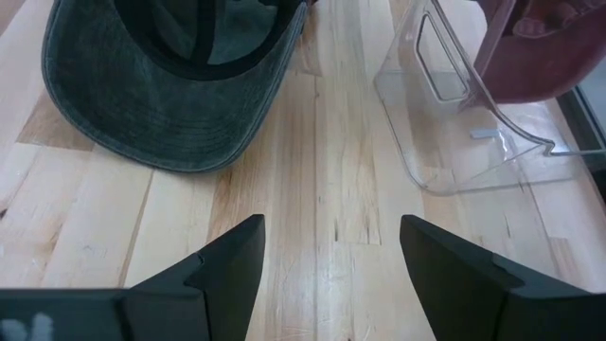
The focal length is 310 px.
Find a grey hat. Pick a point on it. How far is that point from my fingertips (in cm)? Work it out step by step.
Where the fingertips would meet: pixel (333, 224), depth ≈ 10.9 cm
Grey hat: pixel (165, 67), depth ≈ 23.4 cm
Ahead = object depth − fingertip depth = 23.4 − 10.9 = 12.5 cm
Right of the fingertips ≈ -11.7 cm
Down from the fingertips ≈ -9.9 cm
Distance = √(ahead² + right² + down²) = √(12.5² + (-11.7)² + (-9.9)²) = 19.8 cm
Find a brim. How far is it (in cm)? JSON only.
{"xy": [177, 122], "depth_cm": 22.5}
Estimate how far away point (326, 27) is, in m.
0.341
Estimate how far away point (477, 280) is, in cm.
6.6
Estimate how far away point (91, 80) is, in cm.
20.3
